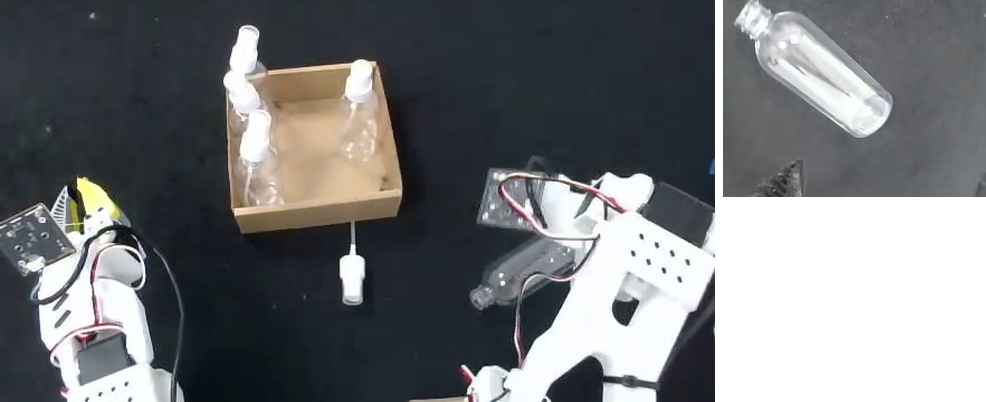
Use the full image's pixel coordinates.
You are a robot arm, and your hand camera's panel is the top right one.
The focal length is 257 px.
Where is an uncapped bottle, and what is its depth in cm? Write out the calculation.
Position in the image: (819, 76)
Edges: (791, 90), (833, 42)
Apparent size = sqrt((833 - 791)^2 + (90 - 42)^2) = 64 px
Actual size: about 4.9 cm
Distance from the camera = focal length * actual size / apparent size = 257 * 4.9 / 64 = 19.7 cm
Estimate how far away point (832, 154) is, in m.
0.249
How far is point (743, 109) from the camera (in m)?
0.204
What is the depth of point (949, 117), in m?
0.258
